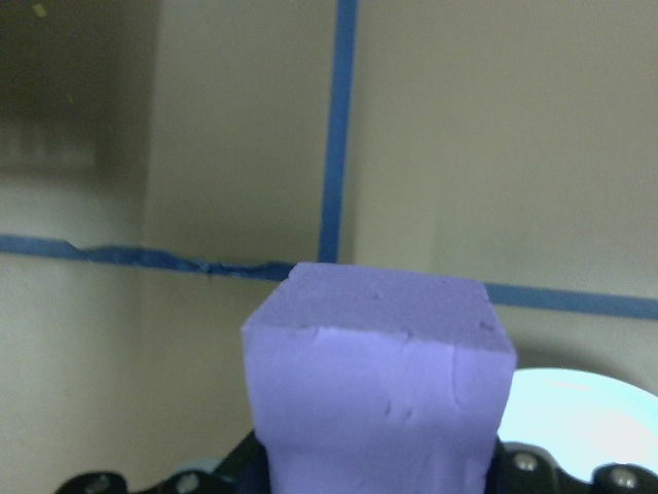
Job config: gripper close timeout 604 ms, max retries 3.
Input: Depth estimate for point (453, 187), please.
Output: I'd say 23.0 cm.
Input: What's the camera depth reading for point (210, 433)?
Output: It's about 24.6 cm away.
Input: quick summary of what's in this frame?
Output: A purple block is held up close to the camera between dark gripper parts, above a tan surface marked with blue tape, with a pale round plate at the lower right.
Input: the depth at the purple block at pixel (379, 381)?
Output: That's 11.1 cm.
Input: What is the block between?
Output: The dark gripper's fingers
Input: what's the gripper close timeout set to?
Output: The gripper close timeout is set to 604 ms.
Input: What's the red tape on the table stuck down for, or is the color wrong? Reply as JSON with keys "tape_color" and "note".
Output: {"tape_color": "blue", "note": "The tape is blue, not red; its purpose isn't clear from the photo."}
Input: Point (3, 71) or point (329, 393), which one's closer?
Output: Point (329, 393) is closest.
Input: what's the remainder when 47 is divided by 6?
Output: 5
